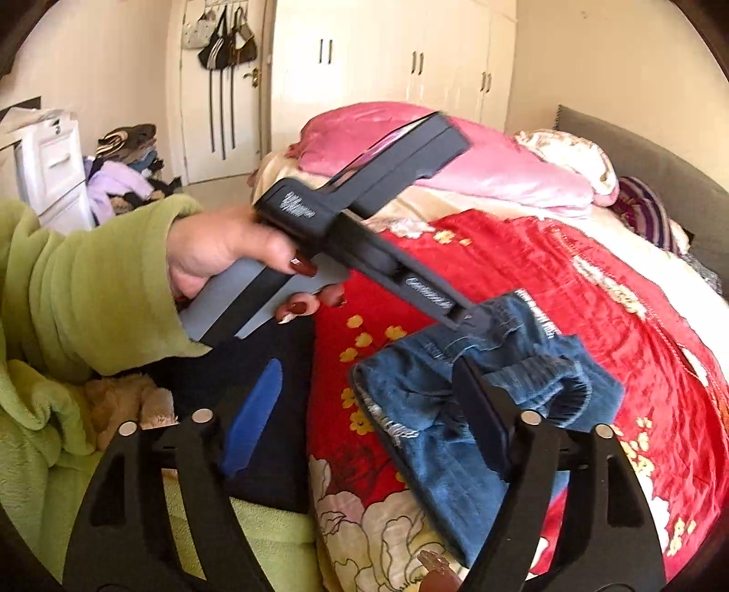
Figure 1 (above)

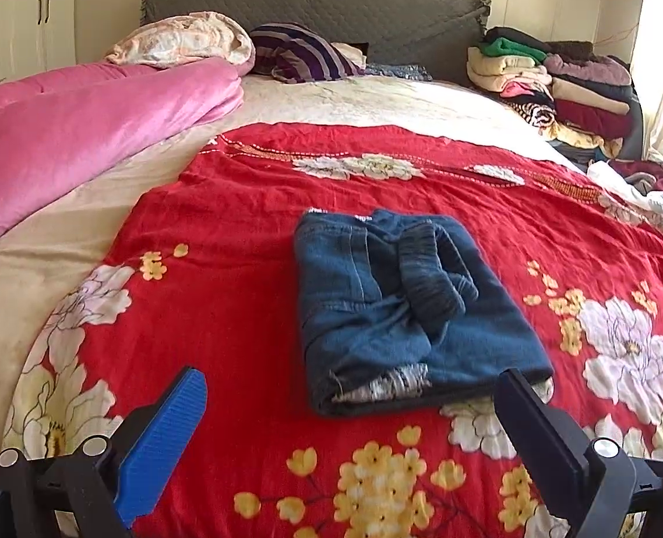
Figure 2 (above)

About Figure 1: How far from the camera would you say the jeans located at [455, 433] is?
The estimated depth of the jeans located at [455, 433] from the camera is 7.0 in.
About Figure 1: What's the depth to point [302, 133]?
Point [302, 133] appears at a camera distance of 36.6 in.
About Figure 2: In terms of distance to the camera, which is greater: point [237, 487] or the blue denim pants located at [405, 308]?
For point [237, 487] versus the blue denim pants located at [405, 308], the deeper object is the blue denim pants located at [405, 308].
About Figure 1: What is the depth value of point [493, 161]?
Along the camera's viewing axis, point [493, 161] is 28.2 in out.
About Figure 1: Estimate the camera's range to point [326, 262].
The distance between the lens and point [326, 262] is 5.7 in.
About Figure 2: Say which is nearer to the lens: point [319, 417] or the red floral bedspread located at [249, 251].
Looking at point [319, 417] and the red floral bedspread located at [249, 251], what sits nearer the lens is point [319, 417].
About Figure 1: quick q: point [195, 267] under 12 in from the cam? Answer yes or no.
yes
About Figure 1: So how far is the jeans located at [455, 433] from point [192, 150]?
Between the jeans located at [455, 433] and point [192, 150], the distance is 116.5 in.
